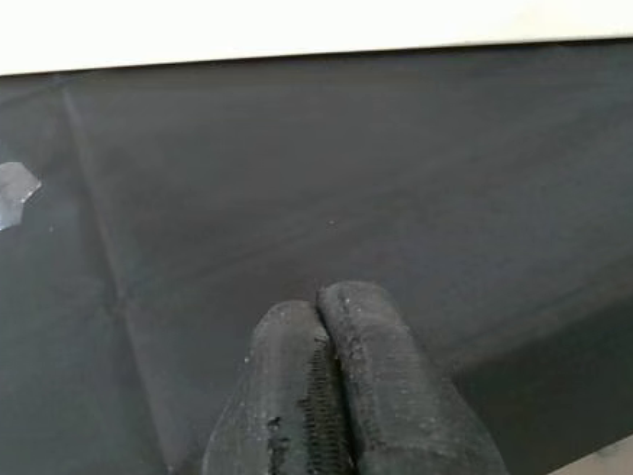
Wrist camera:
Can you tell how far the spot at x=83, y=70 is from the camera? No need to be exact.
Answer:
335 mm
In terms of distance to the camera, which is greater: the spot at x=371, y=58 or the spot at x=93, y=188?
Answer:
the spot at x=371, y=58
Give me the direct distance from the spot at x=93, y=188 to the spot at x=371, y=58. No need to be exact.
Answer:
151 mm
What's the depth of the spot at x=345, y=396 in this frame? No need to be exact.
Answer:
64 mm
